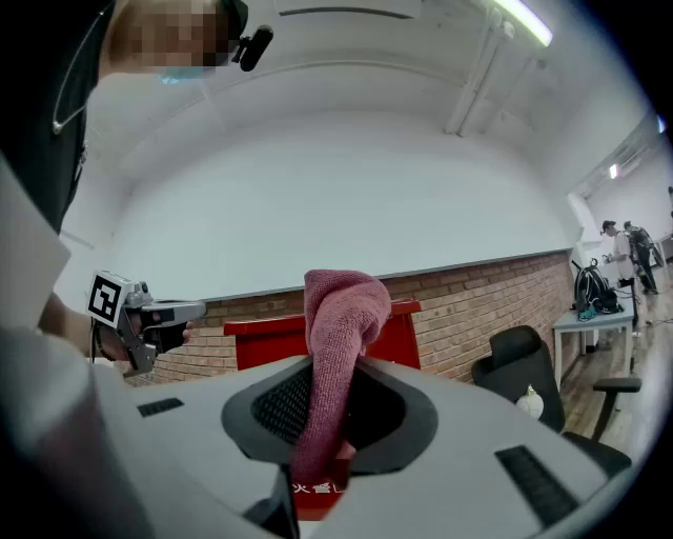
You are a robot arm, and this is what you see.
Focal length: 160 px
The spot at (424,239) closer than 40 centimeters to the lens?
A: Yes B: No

B

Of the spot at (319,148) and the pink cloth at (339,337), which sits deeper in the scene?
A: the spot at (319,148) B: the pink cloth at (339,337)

A

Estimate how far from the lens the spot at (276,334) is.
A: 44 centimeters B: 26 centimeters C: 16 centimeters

B

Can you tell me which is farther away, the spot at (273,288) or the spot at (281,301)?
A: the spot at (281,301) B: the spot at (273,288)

A

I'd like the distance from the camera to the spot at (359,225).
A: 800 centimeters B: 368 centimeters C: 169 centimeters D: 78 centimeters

D

